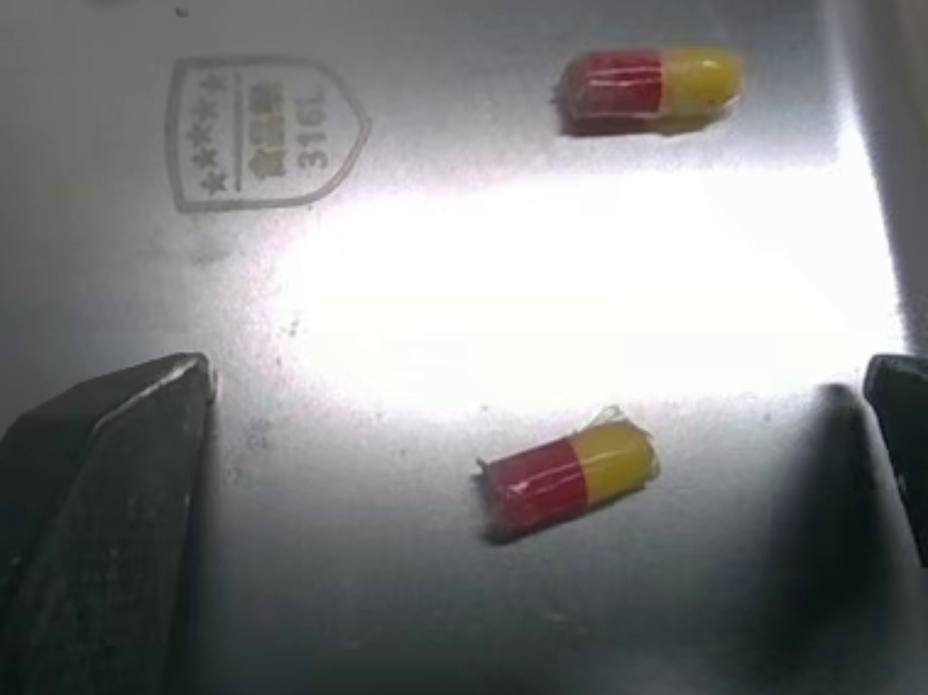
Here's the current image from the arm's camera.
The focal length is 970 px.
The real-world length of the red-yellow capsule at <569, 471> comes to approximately 0.02 meters.
